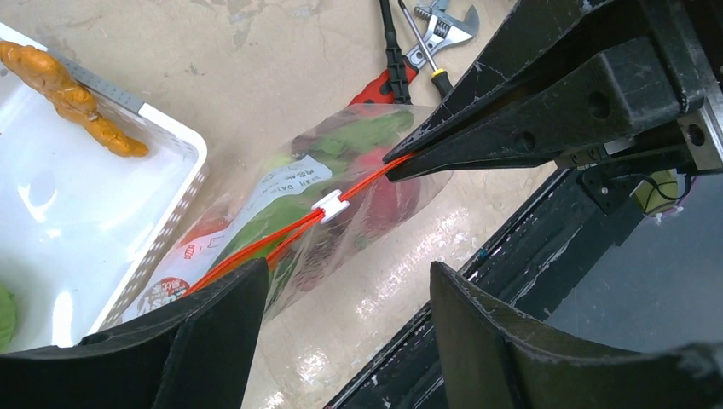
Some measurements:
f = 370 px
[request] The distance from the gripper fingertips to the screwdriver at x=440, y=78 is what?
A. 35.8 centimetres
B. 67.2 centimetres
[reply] A
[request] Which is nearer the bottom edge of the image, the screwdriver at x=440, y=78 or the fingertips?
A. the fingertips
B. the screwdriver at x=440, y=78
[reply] A
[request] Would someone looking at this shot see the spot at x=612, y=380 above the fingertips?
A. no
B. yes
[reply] A
